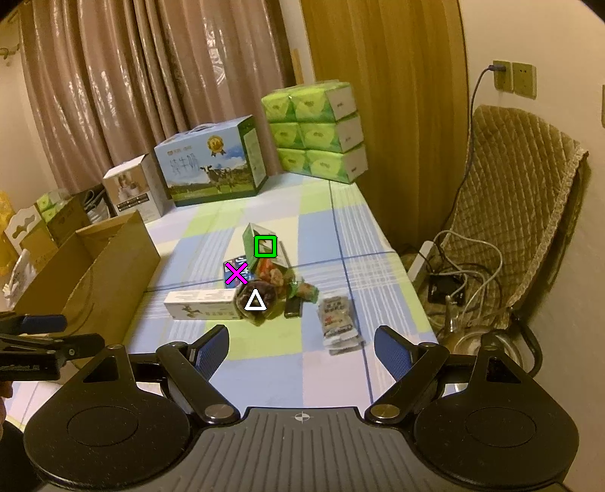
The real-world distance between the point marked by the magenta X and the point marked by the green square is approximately 6.4 centimeters.
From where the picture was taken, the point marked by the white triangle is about 38.7 centimeters away.
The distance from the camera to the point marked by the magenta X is 44.5 centimeters.
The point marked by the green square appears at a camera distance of 46.4 centimeters.
